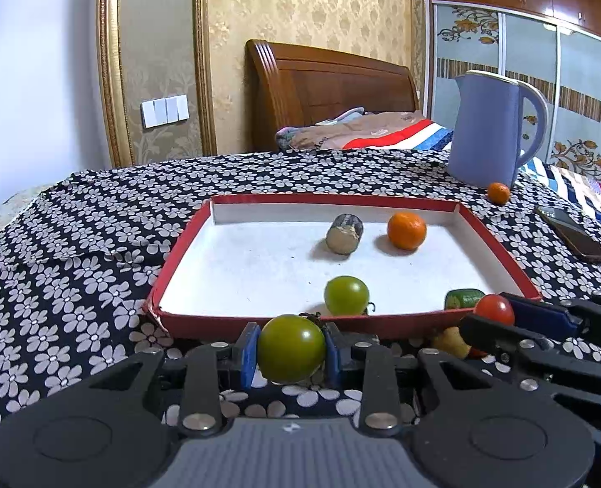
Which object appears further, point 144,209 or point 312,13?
point 312,13

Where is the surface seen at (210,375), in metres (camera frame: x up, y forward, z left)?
(-0.037, 0.079, 0.025)

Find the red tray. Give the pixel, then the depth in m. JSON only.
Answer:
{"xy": [178, 266], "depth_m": 0.263}

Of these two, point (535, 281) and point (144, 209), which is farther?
point (144, 209)

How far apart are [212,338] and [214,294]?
0.062 m

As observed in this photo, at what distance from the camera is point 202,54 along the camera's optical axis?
92.7 centimetres

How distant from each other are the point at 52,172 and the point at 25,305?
754mm

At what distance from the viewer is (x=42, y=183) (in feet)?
2.339

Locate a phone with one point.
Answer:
[571,239]

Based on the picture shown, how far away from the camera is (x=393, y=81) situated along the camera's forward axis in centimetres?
206.9

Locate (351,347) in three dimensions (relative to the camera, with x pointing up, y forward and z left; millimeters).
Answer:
(-38, 109, -19)

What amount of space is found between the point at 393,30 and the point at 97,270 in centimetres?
265.9

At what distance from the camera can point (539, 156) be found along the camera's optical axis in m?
2.562

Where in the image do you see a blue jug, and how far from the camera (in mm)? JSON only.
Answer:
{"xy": [493, 129], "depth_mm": 486}

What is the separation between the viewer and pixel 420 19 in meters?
2.253

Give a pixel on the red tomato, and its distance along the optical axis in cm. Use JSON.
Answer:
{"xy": [494, 310], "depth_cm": 14.3}

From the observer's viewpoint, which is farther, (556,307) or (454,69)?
(454,69)

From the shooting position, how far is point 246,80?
118.5 cm

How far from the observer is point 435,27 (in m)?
2.752

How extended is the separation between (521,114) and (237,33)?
110.2 centimetres

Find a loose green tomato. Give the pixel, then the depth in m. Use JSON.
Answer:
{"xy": [347, 296], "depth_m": 0.227}

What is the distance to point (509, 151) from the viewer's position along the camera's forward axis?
0.494 metres
